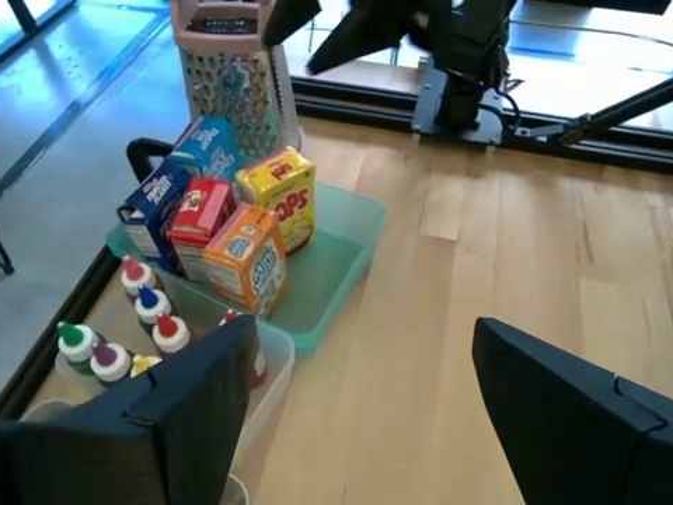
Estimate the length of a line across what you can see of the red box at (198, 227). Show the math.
True size ~ 9.0 cm
Edges: (183, 267), (216, 180)
Apparent size = sqrt((216 - 183)**2 + (267 - 180)**2) = 93 px
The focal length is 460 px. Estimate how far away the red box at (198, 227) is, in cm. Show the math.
Depth = focal length * true size / apparent size = 460 * 9.0 / 93 = 44.5 cm
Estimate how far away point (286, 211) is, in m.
0.479
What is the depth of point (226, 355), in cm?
8.4
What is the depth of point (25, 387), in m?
0.435
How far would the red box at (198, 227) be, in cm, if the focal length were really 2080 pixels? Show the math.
Depth = focal length * true size / apparent size = 2080 * 9.0 / 93 = 201.3 cm
